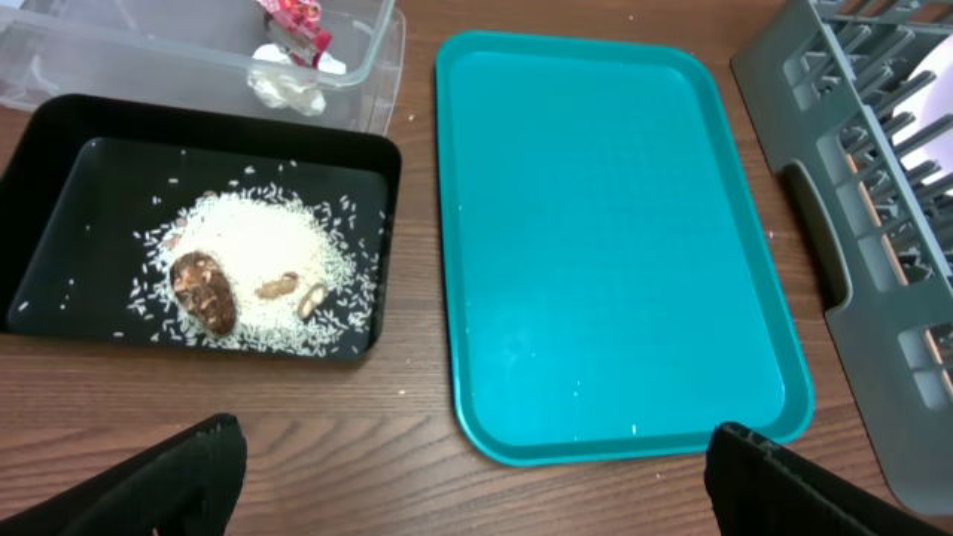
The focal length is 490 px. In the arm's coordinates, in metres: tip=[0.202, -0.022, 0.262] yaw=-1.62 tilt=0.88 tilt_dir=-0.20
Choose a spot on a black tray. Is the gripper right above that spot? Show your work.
Black tray: pixel (97, 157)
Going straight down, the gripper lands at: (406, 466)
Error right in the picture ≈ -0.263 m
Error up in the picture ≈ 0.224 m
Picture right, in the arm's axes = (cos(yaw), sin(yaw)) = (cos(-1.62), sin(-1.62)) = (-0.049, -0.999)
Picture up, in the arm's axes = (-sin(yaw), cos(yaw)) = (0.999, -0.049)
Move = error right × picture right + error up × picture up = -0.263 × (-0.049, -0.999) + 0.224 × (0.999, -0.049) = (0.237, 0.252) m
New position = tip + move = (0.202, -0.022) + (0.237, 0.252) = (0.439, 0.230) m
Length of the move = √(0.237² + 0.252²) = 0.346 m
Lined up (within 0.02 m)? 0.346 ≥ 0.02, so no
